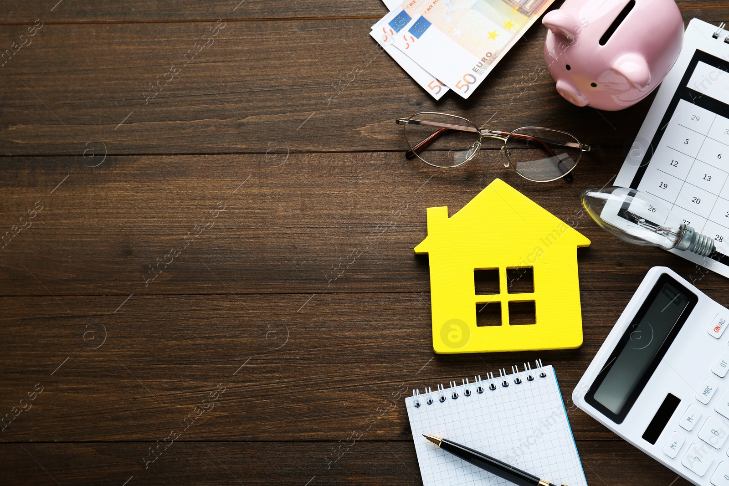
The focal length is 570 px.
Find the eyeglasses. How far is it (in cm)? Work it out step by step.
Location: (514, 149)
Edge pixels: (396, 121), (588, 150)
Apparent span = √((588 − 396)² + (150 − 121)²) = 194 px
True span ≈ 14.5 cm
Depth = focal length × true span / apparent span = 570 × 14.5 / 194 = 42.6 cm
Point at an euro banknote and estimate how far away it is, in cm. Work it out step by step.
Location: (403, 59)
Edge pixels: (377, 23), (439, 98)
Apparent span = √((439 − 377)² + (98 − 23)²) = 97 px
True span ≈ 7.4 cm
Depth = focal length × true span / apparent span = 570 × 7.4 / 97 = 43.5 cm
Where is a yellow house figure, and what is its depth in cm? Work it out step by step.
Location: (502, 253)
Edge pixels: (463, 207), (545, 349)
Apparent span = √((545 − 463)² + (349 − 207)²) = 164 px
True span ≈ 11.8 cm
Depth = focal length × true span / apparent span = 570 × 11.8 / 164 = 41.0 cm
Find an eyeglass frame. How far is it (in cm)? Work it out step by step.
Location: (485, 135)
Edge pixels: (395, 121), (589, 150)
Apparent span = √((589 − 395)² + (150 − 121)²) = 196 px
True span ≈ 14.6 cm
Depth = focal length × true span / apparent span = 570 × 14.6 / 196 = 42.5 cm
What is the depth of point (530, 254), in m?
0.410
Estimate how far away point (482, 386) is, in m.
0.405
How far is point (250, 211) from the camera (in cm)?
42.6
